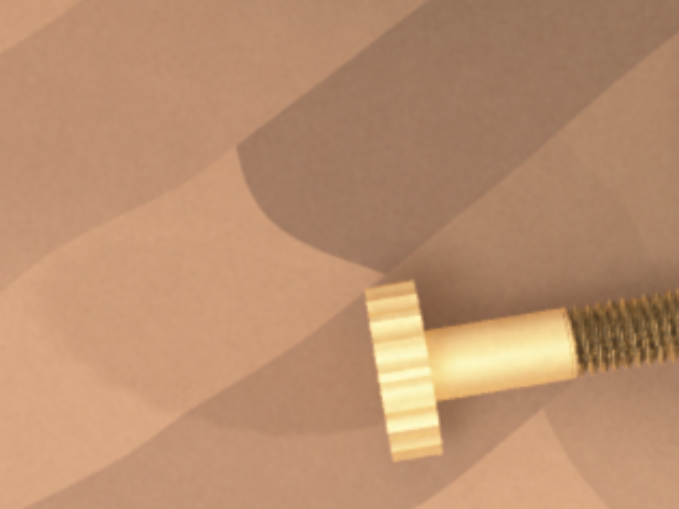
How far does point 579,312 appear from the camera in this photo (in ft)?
1.454

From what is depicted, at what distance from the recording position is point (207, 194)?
472mm

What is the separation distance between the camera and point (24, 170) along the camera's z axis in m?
0.474

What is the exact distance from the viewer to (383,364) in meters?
0.427
